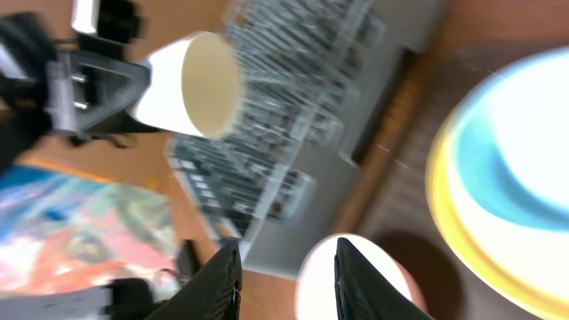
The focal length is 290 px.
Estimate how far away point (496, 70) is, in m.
0.263
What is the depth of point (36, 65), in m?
0.274
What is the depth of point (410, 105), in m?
0.324
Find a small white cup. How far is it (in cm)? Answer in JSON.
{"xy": [188, 105], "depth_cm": 21.4}
